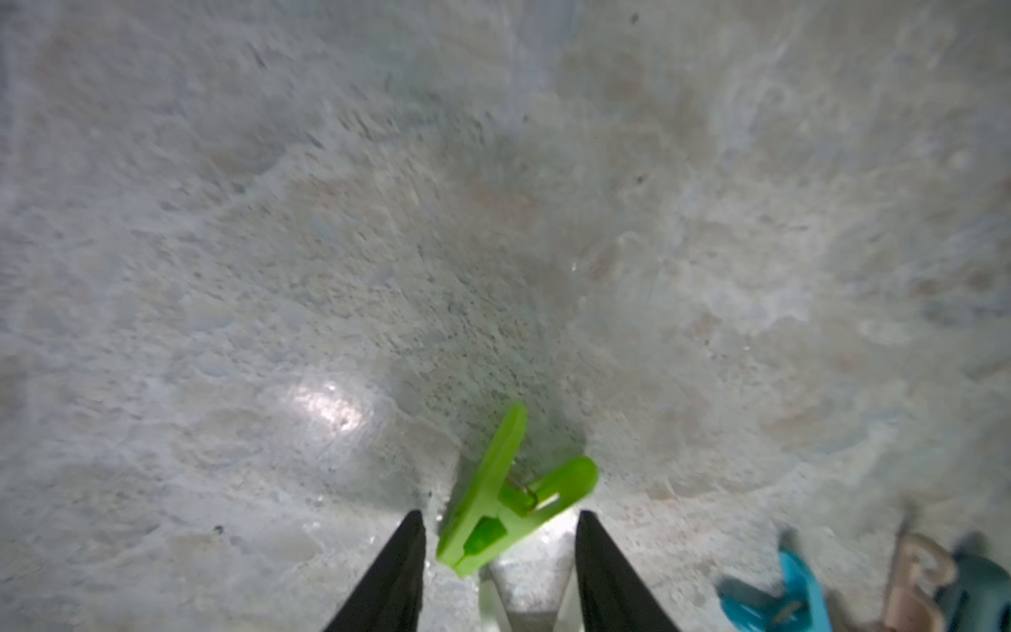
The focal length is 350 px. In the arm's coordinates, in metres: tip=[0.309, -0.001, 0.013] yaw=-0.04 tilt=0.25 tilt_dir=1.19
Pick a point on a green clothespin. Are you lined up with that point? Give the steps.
Green clothespin: at (500, 512)
Spot straight below the gripper: (499, 520)
Gap right in the image: about 0.000 m
Gap up in the image: about 0.003 m
Image right, in the arm's axes = (cos(yaw), sin(yaw)) = (cos(-0.04), sin(-0.04)) = (0.999, -0.040)
Image up, in the arm's axes = (-sin(yaw), cos(yaw)) = (0.040, 0.999)
Move = gap right * image right + gap up * image up = 0.000 * (0.999, -0.040) + 0.003 * (0.040, 0.999) = (0.000, 0.003) m
New position = tip + move = (0.309, -0.001) + (0.000, 0.003) = (0.309, 0.002) m
Length of the move = sqrt(0.000^2 + 0.003^2) = 0.003 m
Lined up (within 0.02 m)? 0.003 < 0.02, so yes
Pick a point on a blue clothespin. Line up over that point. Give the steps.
Blue clothespin: at (798, 613)
Spot straight below the gripper: (499, 520)
Gap right in the image: about 0.099 m
Gap up in the image: about -0.044 m
Image right, in the arm's axes = (cos(yaw), sin(yaw)) = (cos(-0.04), sin(-0.04)) = (0.999, -0.040)
Image up, in the arm's axes = (-sin(yaw), cos(yaw)) = (0.040, 0.999)
Move = gap right * image right + gap up * image up = 0.099 * (0.999, -0.040) + (-0.044) * (0.040, 0.999) = (0.097, -0.048) m
New position = tip + move = (0.309, -0.001) + (0.097, -0.048) = (0.406, -0.049) m
Length of the move = sqrt(0.097^2 + (-0.048)^2) = 0.108 m
Already lined up (within 0.02 m)? 0.108 >= 0.02, so no
